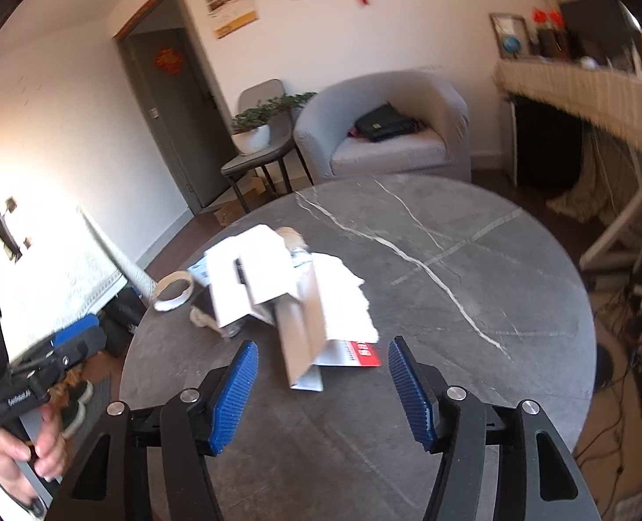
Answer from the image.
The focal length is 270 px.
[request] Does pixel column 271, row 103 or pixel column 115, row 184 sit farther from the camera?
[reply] pixel column 115, row 184
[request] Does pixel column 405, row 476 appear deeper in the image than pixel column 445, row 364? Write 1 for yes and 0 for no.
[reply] 0
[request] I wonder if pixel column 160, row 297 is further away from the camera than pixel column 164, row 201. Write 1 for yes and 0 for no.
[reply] 0
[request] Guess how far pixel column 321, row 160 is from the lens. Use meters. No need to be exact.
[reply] 1.06 meters
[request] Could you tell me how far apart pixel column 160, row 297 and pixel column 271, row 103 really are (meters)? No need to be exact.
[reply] 1.38 meters
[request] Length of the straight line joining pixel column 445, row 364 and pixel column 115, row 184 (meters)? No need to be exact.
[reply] 2.35 meters
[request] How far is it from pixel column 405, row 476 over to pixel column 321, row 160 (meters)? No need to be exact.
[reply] 1.09 meters
